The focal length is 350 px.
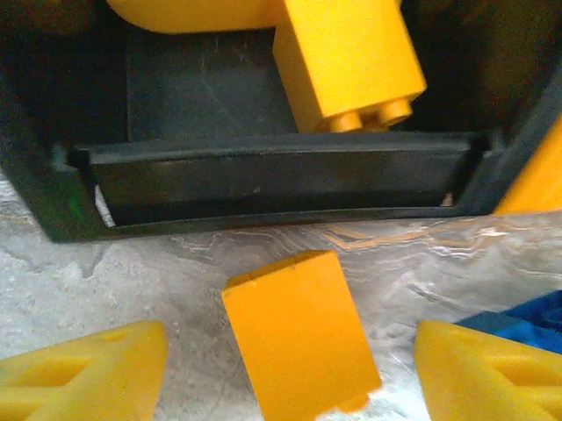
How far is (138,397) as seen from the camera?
0.255ft

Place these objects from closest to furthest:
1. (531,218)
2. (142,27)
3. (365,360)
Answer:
(365,360) → (142,27) → (531,218)

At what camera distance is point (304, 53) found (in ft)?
0.307

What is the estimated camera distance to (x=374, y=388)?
89 millimetres

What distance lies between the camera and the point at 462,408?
7.0 cm

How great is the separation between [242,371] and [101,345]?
0.177 feet

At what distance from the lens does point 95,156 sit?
0.239 ft

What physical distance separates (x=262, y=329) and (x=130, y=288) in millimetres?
53

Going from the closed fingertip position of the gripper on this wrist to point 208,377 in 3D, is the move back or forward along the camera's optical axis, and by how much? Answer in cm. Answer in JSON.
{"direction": "forward", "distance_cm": 2.1}

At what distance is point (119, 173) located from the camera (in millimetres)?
76

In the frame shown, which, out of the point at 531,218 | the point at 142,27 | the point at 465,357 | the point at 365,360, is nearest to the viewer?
the point at 465,357

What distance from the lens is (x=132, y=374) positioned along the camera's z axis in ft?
0.246

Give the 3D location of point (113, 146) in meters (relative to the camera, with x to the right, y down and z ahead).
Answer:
(-0.037, -0.014, 0.075)

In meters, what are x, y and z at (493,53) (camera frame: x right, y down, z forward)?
(0.051, -0.039, 0.084)

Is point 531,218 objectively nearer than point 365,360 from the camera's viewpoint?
No

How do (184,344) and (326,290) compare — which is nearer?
(326,290)

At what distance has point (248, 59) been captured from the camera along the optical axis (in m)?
0.124

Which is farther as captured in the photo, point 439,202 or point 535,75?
point 439,202

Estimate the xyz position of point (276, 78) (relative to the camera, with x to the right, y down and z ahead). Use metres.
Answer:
(-0.003, -0.048, 0.125)

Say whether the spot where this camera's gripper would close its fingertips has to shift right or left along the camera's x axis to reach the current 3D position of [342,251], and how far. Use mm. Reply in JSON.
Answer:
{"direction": "right", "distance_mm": 19}

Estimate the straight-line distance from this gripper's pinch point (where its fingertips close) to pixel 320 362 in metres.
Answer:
0.010

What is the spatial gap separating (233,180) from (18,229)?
81 millimetres

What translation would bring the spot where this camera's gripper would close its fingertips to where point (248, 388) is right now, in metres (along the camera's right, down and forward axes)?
(-0.013, 0.025, 0.022)

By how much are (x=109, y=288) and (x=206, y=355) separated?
0.128 feet

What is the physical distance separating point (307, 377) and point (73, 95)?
8.9cm

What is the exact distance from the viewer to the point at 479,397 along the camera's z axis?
63mm

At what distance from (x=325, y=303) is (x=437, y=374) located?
0.101 feet
